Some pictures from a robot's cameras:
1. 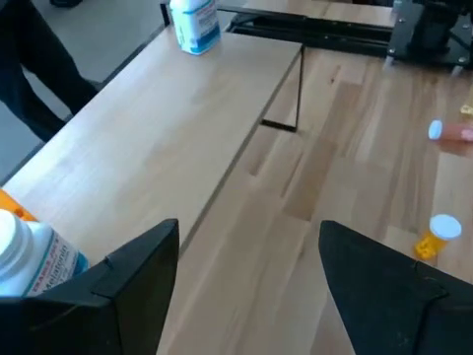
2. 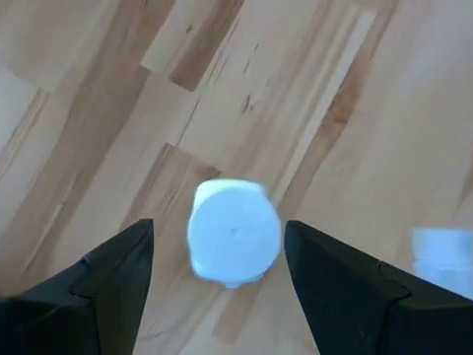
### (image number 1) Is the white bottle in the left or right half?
left

